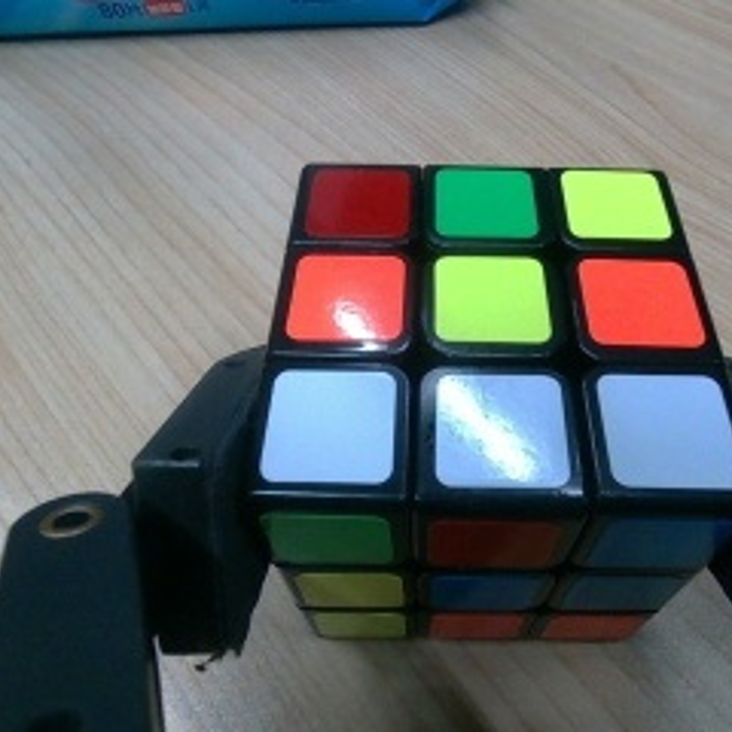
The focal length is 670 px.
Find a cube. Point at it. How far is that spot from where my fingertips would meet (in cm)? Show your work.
Where the fingertips would meet: at (463, 404), depth: about 11.2 cm
Cube: at (492, 379), depth: about 7.1 cm
Forward = object depth - fingertip depth = 7.1 - 11.2 = -4.1 cm
Right of the fingertips: about 0.0 cm
Down from the fingertips: about -0.5 cm
Distance = sqrt(forward^2 + right^2 + down^2) = sqrt((-4.1)^2 + 0.0^2 + (-0.5)^2) = 4.1 cm
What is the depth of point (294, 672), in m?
0.111
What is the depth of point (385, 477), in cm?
6.6
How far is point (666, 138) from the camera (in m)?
0.196
